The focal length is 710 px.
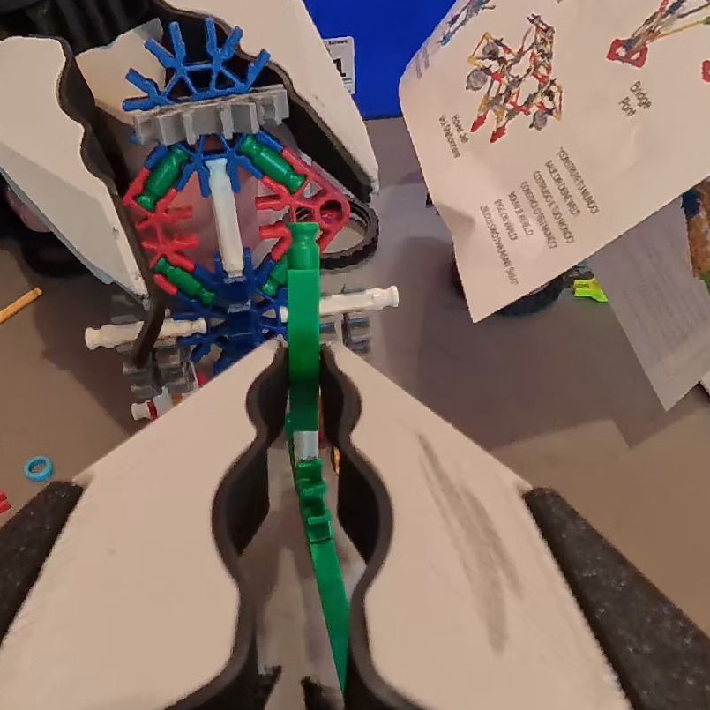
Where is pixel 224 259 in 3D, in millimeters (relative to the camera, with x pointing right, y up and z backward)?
(-33, 23, -178)

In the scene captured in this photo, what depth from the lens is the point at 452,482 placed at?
97 millimetres

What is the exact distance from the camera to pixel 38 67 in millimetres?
194

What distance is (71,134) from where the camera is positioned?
176 millimetres

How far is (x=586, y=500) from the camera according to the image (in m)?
0.234

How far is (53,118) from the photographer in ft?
0.594

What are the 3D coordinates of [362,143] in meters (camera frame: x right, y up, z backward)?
(0.001, 0.049, -0.174)

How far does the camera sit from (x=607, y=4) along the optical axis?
0.197 m

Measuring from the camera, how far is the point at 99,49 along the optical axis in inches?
8.83

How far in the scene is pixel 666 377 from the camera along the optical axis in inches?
8.93
